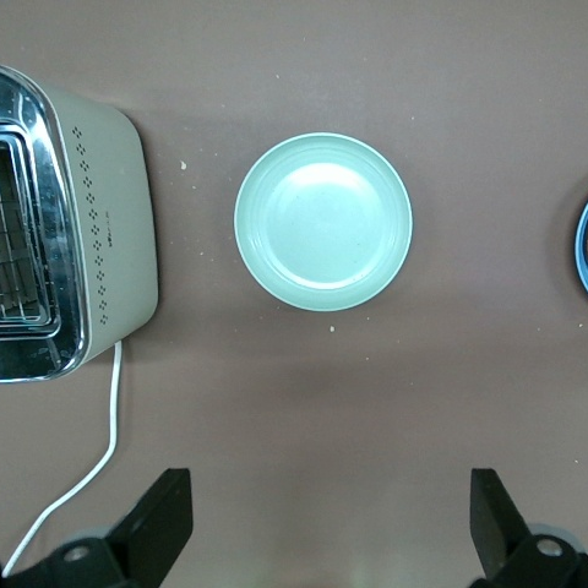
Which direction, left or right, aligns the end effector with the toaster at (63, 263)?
Left
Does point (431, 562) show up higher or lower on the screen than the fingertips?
Lower
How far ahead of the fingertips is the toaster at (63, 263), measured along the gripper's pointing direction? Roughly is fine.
0.21 meters
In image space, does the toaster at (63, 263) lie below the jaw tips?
No
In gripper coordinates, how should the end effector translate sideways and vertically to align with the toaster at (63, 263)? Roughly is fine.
0.23 meters left; 0.07 meters up
